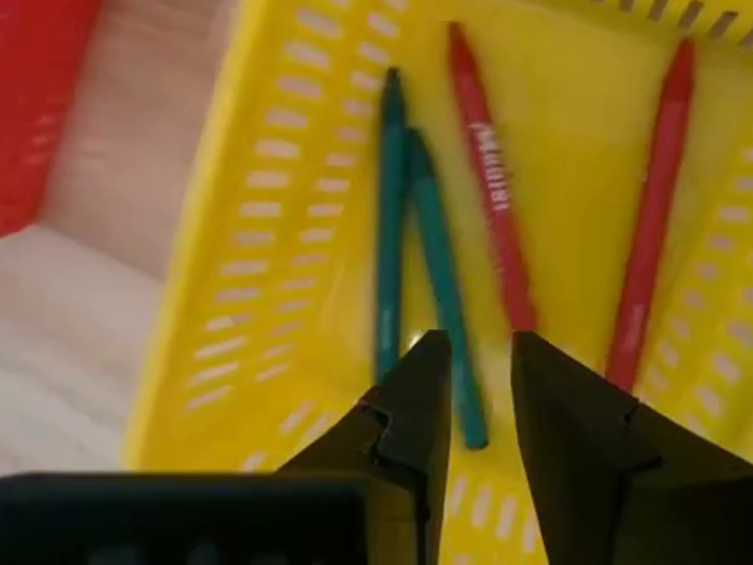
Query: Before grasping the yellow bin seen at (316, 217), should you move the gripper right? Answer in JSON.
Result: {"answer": false}
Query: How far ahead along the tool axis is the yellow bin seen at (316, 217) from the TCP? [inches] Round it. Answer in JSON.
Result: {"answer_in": 2}
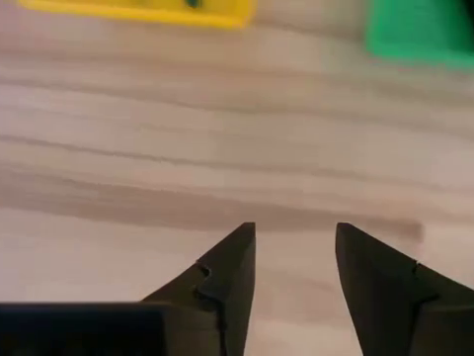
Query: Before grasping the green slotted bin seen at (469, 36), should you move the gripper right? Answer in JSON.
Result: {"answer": true}
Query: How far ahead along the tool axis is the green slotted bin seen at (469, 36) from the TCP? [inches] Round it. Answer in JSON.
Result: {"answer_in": 5}
